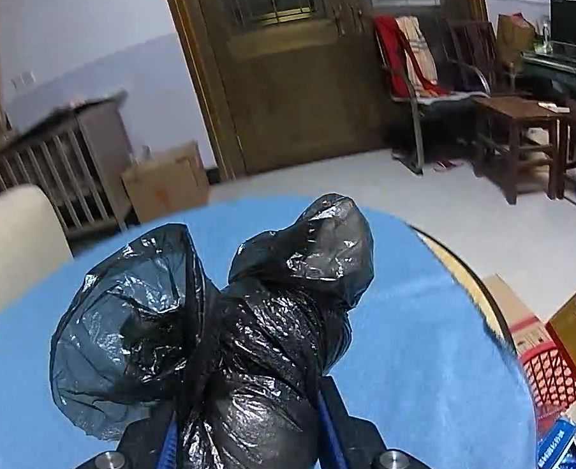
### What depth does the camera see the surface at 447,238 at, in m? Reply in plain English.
Somewhere near 1.737m.

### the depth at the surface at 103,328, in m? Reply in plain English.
Looks like 0.094m.

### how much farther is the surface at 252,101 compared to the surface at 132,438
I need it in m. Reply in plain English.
Roughly 2.648m.

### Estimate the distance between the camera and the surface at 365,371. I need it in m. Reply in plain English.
It's roughly 0.378m from the lens.

